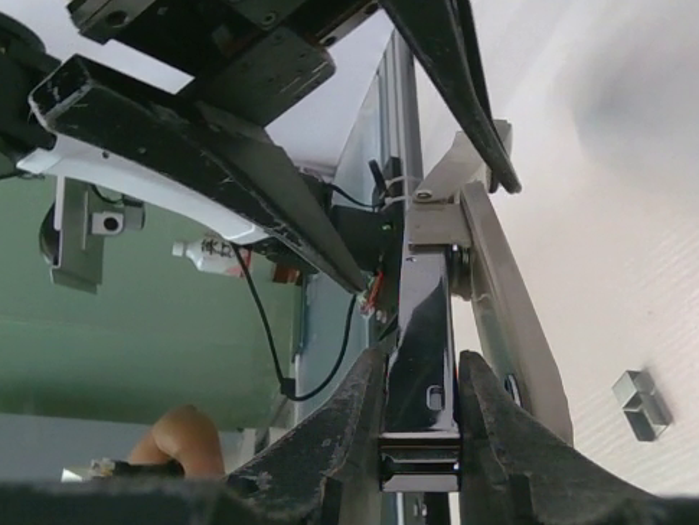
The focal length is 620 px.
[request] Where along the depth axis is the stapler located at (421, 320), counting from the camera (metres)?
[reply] 0.160m
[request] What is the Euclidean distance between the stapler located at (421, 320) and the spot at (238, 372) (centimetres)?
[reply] 201.5cm
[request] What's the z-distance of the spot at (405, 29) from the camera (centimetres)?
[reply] 18.3cm
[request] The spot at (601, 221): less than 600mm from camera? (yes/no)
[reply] yes
